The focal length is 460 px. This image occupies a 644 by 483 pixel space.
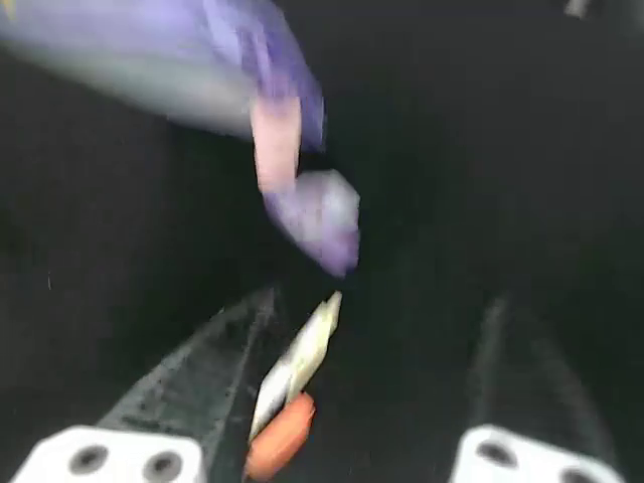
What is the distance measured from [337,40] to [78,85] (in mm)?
180

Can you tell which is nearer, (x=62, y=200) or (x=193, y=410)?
(x=193, y=410)

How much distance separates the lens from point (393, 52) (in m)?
0.32

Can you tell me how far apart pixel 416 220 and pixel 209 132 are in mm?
148

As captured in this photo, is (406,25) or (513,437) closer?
(513,437)

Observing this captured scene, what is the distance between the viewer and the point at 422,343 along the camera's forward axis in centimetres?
27.3

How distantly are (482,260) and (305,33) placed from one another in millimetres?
199

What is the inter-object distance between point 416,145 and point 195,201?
5.91 inches

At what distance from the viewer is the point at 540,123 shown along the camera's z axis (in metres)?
0.31

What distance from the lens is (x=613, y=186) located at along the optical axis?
30.3cm

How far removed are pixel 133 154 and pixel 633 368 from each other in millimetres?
339

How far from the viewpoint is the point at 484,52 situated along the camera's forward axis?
32.6 cm

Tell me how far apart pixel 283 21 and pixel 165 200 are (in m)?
0.15

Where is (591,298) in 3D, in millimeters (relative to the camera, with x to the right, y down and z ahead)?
(170, 37, 284)

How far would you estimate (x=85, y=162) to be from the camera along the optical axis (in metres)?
0.30

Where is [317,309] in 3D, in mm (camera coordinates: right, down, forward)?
(1, 43, 276)

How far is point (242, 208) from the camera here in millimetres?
290

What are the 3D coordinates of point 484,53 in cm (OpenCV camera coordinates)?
(12.0, -13.1, 32.6)

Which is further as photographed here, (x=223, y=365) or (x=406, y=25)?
(x=406, y=25)

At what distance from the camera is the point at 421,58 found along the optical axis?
32.4cm

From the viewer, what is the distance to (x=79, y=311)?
272mm
